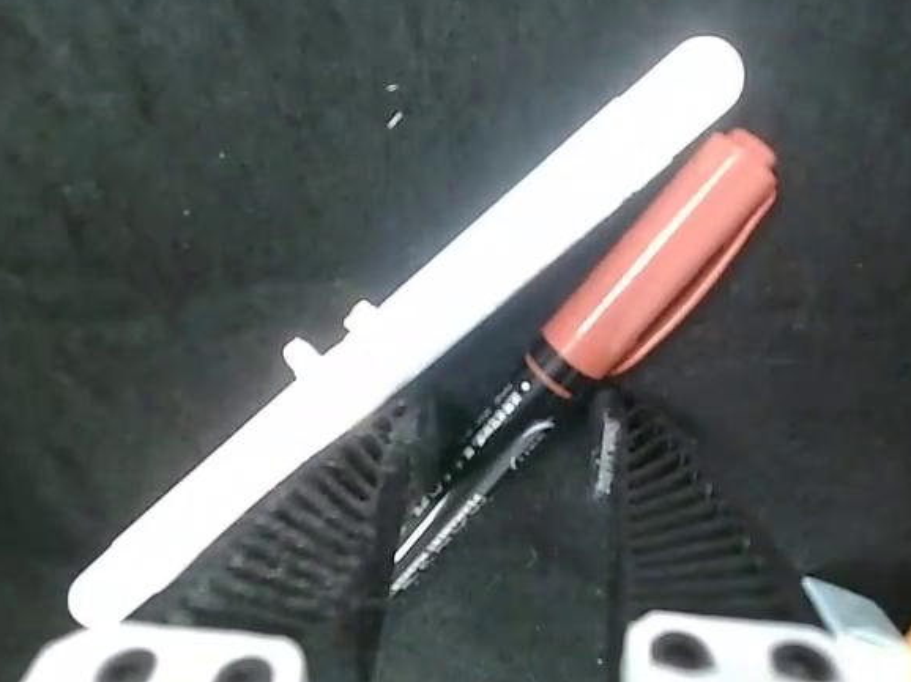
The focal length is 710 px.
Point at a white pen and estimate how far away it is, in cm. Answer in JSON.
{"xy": [467, 290], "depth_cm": 11.1}
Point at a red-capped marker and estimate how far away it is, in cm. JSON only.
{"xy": [654, 260], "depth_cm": 11.0}
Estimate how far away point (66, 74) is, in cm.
10.4
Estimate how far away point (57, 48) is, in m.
0.10
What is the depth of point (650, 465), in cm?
10.8
